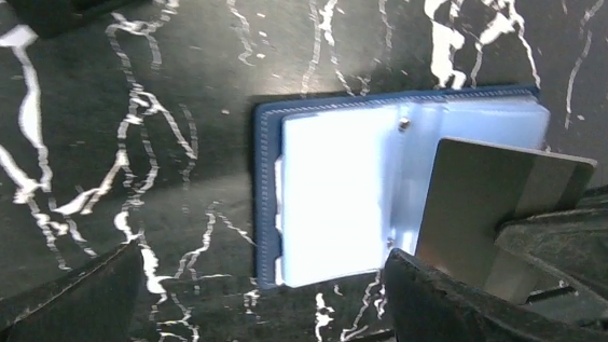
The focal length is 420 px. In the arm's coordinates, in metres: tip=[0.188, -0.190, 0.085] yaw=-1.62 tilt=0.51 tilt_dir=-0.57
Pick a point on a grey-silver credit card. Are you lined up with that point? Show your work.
Grey-silver credit card: at (485, 186)
Where the gripper would land: (225, 183)
Error right in the image ≈ 0.096 m
Error up in the image ≈ 0.014 m
Image right, in the arm's axes = (cos(yaw), sin(yaw)) = (cos(-1.62), sin(-1.62)) = (-0.049, -0.999)
Image up, in the arm's axes = (-sin(yaw), cos(yaw)) = (0.999, -0.049)
Move = error right · image right + error up · image up = 0.096 · (-0.049, -0.999) + 0.014 · (0.999, -0.049) = (0.009, -0.097) m
Goal = tip + move = (0.188, -0.190) + (0.009, -0.097) = (0.197, -0.287) m
Length of the move = √(0.009² + (-0.097)²) = 0.097 m
Lined up (within 0.02 m)? 0.097 ≥ 0.02, so no
